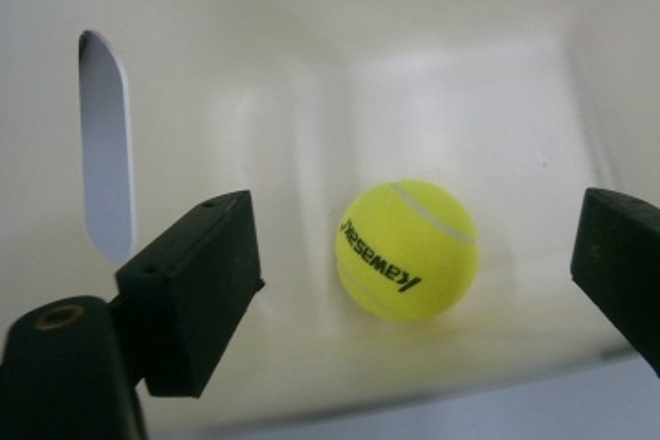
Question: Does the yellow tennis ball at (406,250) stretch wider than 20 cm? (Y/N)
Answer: N.

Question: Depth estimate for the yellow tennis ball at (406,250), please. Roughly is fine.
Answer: It's about 18 cm away.

